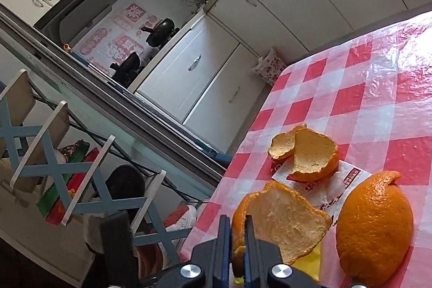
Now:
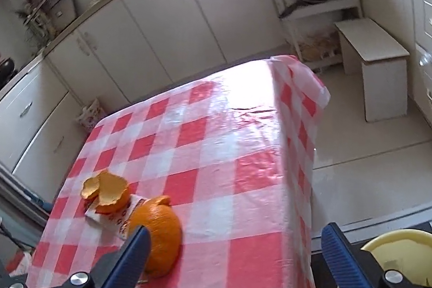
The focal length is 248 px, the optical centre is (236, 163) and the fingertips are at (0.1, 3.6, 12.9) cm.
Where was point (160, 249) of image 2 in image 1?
[385, 253]
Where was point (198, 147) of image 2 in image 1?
[428, 106]
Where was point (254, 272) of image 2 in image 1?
out of view
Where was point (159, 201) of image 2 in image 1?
[389, 181]
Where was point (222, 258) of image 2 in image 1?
out of view
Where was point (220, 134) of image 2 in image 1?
out of view
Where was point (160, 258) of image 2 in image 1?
[381, 265]
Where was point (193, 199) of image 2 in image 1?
[430, 181]
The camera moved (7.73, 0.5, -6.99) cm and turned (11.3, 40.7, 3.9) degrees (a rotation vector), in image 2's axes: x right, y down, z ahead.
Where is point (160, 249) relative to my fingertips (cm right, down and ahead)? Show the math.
Match in image 1: (385, 253)
Lens distortion: too large to triangulate
Depth ≈ 24.2 cm
Right of the camera ≈ -8.0 cm
Down from the camera ≈ 9.1 cm
From the fingertips = (right, down, depth) − fingertips = (-8.0, 9.1, 24.2) − (0.1, 3.6, 12.9) = (-8.1, 5.5, 11.3) cm
Between the fingers? no
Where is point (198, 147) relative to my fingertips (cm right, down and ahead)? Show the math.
Match in image 1: (428, 106)
Lens distortion: too large to triangulate
Depth ≈ 36.8 cm
Right of the camera = (x − centre x) × depth ÷ focal length = (198 − 236) × 36.8 ÷ 248 = -5.6 cm
Down from the camera = (y − centre y) × depth ÷ focal length = (147 − 163) × 36.8 ÷ 248 = -2.4 cm
From the fingertips = (right, down, depth) − fingertips = (-5.6, -2.4, 36.8) − (0.1, 3.6, 12.9) = (-5.7, -6.0, 23.9) cm
Between the fingers? no
